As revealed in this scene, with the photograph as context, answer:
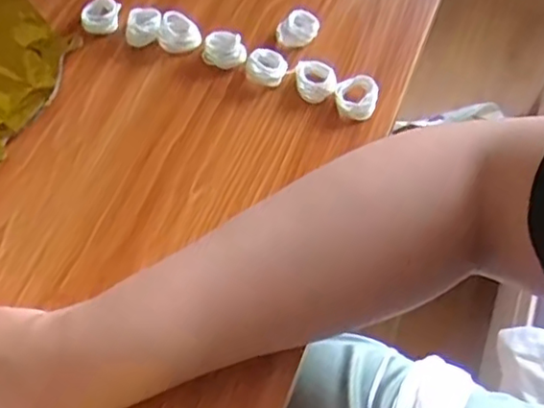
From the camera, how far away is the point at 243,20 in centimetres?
52.3

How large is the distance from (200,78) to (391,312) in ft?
0.719

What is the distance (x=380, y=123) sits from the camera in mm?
438

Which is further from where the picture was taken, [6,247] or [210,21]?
[210,21]

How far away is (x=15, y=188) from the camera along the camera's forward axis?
404mm

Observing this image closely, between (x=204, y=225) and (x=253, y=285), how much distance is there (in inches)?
3.71

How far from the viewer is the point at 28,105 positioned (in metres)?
0.438

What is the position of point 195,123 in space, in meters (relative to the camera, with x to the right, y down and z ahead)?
(-0.051, -0.053, 0.432)

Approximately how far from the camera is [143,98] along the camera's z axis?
1.477 ft

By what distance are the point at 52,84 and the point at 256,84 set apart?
0.456 feet

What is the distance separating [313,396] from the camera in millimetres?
571

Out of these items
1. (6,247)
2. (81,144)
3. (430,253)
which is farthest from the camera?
(81,144)

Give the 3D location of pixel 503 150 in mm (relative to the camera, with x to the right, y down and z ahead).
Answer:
(119, -27, 328)

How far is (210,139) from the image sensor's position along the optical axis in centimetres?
42.7

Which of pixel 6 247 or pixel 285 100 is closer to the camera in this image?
pixel 6 247

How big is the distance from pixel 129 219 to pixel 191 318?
11.2cm

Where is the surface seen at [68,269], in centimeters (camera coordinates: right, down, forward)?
(-12.0, 3.9, 37.6)

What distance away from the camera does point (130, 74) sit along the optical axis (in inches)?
18.25

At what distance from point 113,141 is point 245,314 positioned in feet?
0.568

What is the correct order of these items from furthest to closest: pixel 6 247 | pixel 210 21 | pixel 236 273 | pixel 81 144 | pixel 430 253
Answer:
pixel 210 21
pixel 81 144
pixel 6 247
pixel 430 253
pixel 236 273

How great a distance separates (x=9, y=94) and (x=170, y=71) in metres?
0.111

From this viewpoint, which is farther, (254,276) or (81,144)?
(81,144)

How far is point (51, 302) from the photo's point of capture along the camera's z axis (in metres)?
0.363
